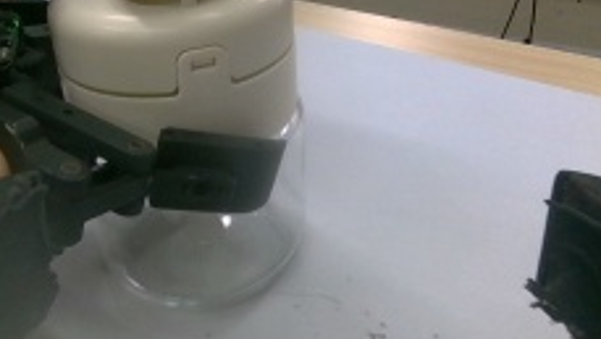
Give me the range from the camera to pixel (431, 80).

It's about 36.3 cm away.

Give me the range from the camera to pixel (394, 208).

It's about 26.4 cm away.

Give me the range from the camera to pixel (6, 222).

It's about 7.3 cm away.

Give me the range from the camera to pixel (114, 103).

It's about 15.5 cm away.

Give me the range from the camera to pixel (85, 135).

It's about 14.2 cm away.

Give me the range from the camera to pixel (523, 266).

It's about 23.5 cm away.

